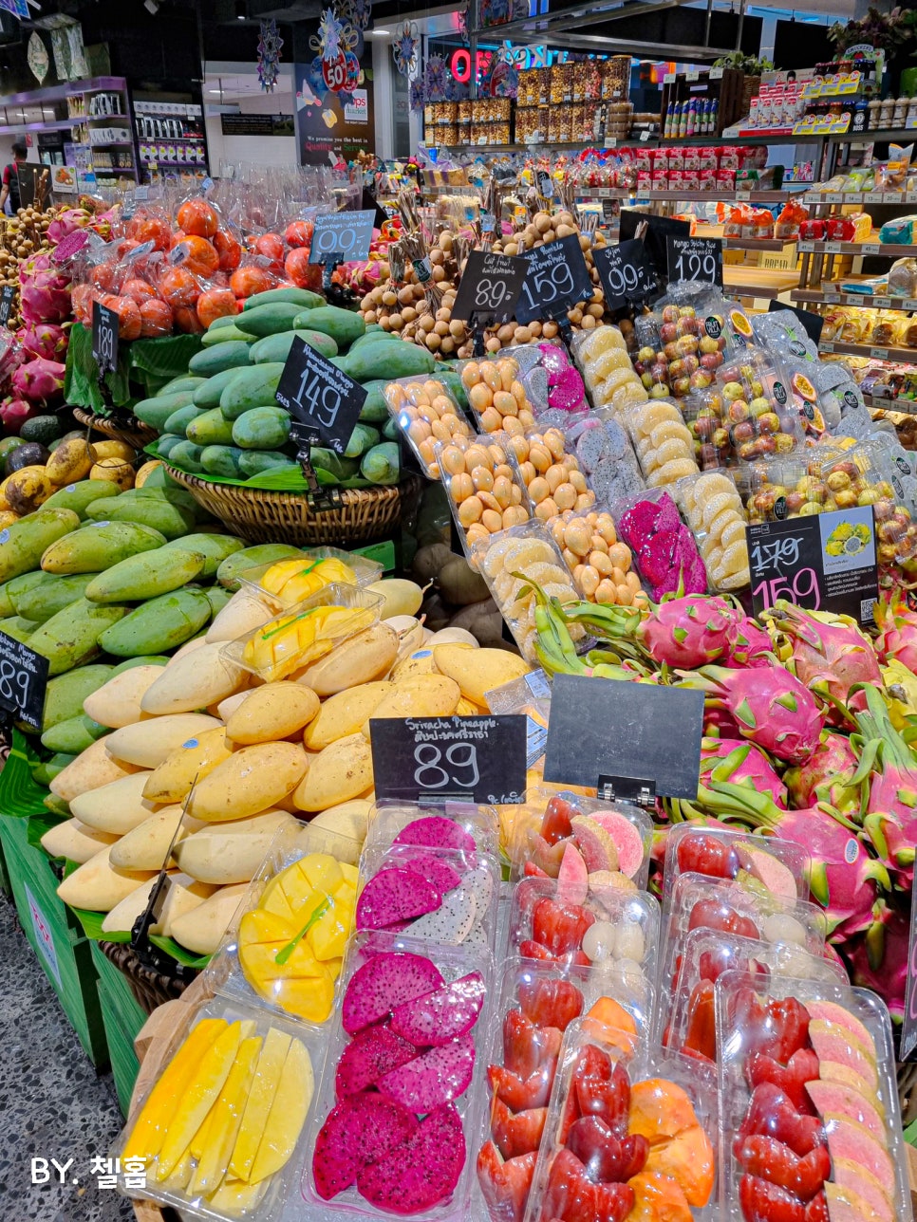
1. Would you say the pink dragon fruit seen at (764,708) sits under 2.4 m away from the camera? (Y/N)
Y
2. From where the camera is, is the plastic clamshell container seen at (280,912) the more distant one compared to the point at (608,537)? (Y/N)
N
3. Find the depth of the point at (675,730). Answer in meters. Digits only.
1.029
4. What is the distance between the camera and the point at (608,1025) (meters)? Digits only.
0.835
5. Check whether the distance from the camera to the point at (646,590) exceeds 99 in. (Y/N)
N
